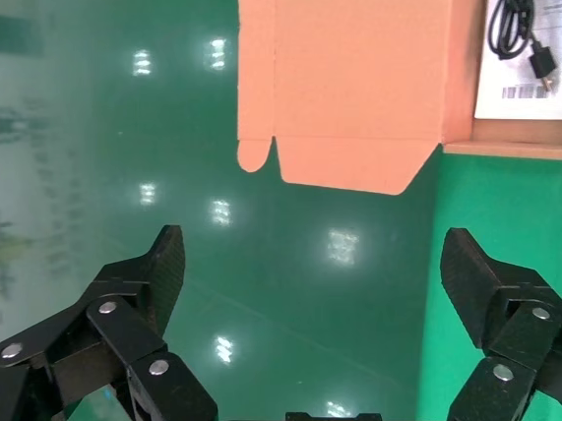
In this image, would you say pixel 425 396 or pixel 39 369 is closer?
pixel 39 369

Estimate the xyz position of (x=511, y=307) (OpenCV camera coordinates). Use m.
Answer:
(0.062, 0.026, 0.114)

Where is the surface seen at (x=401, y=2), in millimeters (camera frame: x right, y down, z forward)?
(96, -166, 339)

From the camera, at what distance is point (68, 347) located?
0.104m

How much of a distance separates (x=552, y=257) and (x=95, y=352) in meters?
0.322

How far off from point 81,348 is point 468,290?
0.379 ft

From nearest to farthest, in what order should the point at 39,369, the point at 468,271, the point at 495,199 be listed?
the point at 39,369
the point at 468,271
the point at 495,199

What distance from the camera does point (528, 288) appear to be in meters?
0.117

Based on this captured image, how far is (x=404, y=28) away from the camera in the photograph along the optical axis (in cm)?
34.0

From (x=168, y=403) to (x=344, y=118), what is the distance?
336mm

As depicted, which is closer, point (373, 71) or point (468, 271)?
point (468, 271)

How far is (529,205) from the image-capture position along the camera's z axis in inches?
12.57

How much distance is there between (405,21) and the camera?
0.338 m

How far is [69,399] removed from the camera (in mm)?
105

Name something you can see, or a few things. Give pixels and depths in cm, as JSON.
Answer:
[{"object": "box lid", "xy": [343, 73], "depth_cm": 38.0}]

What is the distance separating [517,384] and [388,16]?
33.0cm

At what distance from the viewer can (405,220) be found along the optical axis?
0.394 m

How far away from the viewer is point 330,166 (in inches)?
15.61
